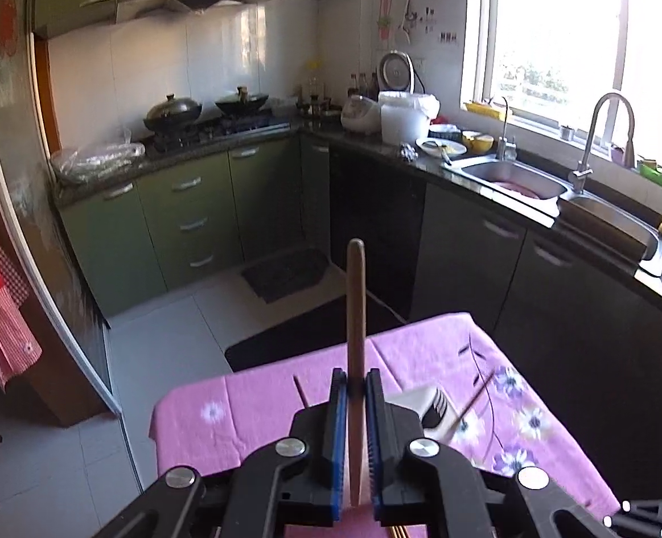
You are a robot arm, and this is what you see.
Of the spot at pixel (338, 97) and the spot at pixel (507, 74), is the latter farther from the camera? Write 1 for yes and 0 for no.
0
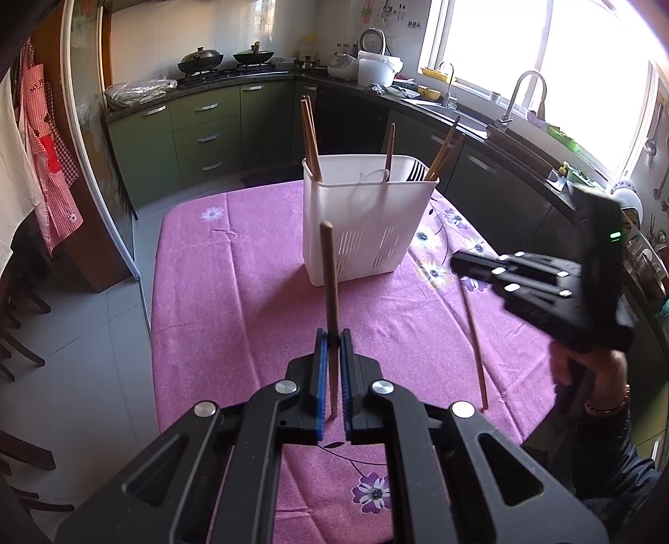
Of the spot at pixel (385, 291) and the spot at pixel (503, 281), is the latter farther from the camera? Write 1 for yes and 0 for no.
0
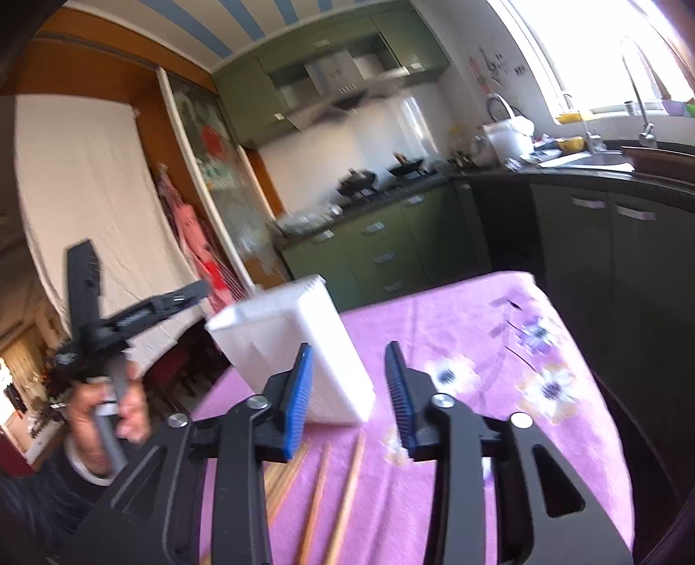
Of the spot at pixel (259, 74) and the spot at pixel (562, 257), is the latter farther from the camera? Write 1 for yes and 0 for no.
0
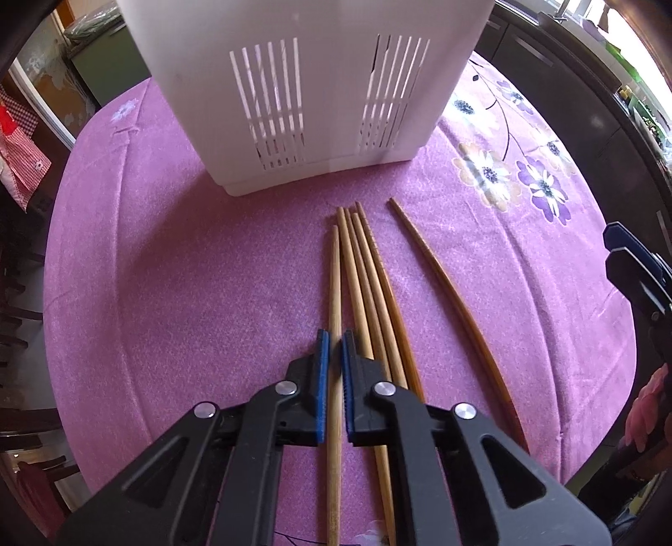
Of the spot at pixel (269, 364) and the spot at pixel (526, 205), is the latter farther from the camera? Write 1 for yes and 0 for no.
1
